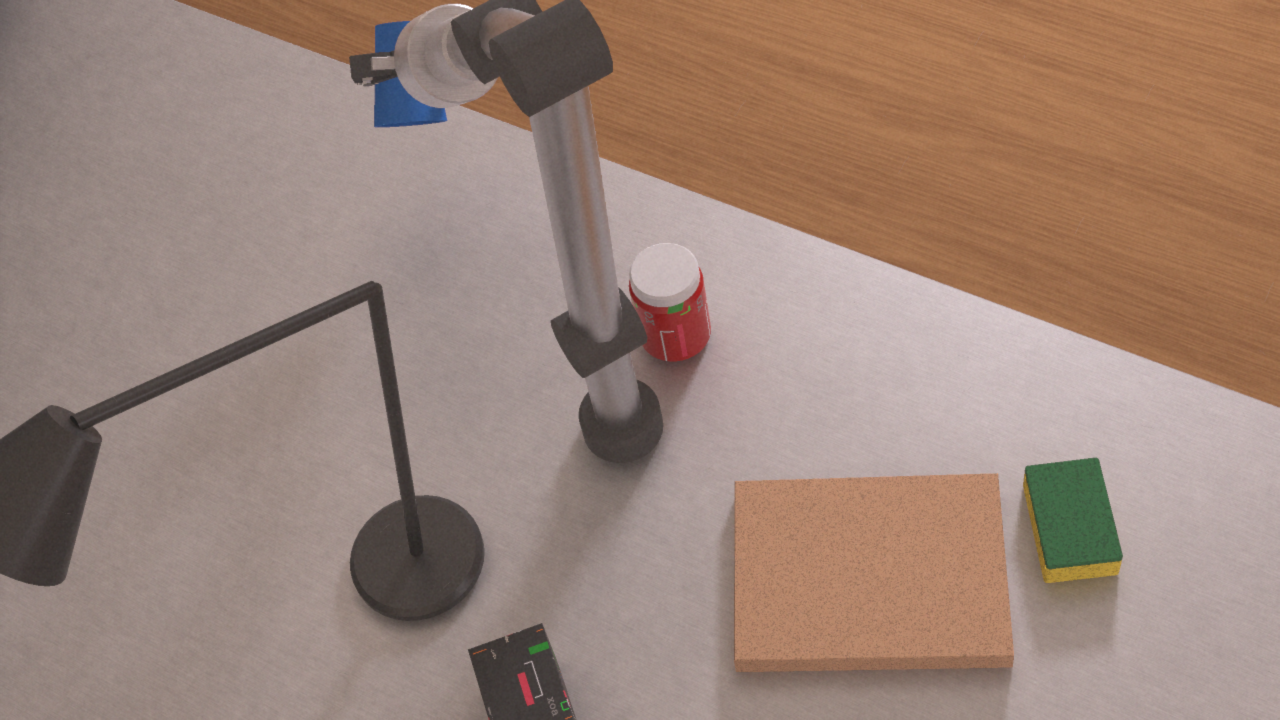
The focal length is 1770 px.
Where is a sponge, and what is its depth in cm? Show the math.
Position in the image: (1072, 520)
Edges: (1060, 462), (1085, 578)
Span in the image = √((1085 - 1060)² + (578 - 462)²) = 119 px
True span ≈ 10.0 cm
Distance from the camera = focal length × true span / span in the image = 1770 × 10.0 / 119 = 148.7 cm
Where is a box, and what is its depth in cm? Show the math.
Position in the image: (870, 574)
Edges: (734, 575), (1006, 570)
Span in the image = √((1006 - 734)² + (575 - 570)²) = 272 px
True span ≈ 22.2 cm
Distance from the camera = focal length × true span / span in the image = 1770 × 22.2 / 272 = 144.5 cm
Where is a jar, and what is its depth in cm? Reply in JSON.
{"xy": [670, 301], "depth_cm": 154.0}
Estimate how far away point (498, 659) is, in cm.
139.7
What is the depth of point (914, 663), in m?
1.42
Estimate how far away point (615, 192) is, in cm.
173.8
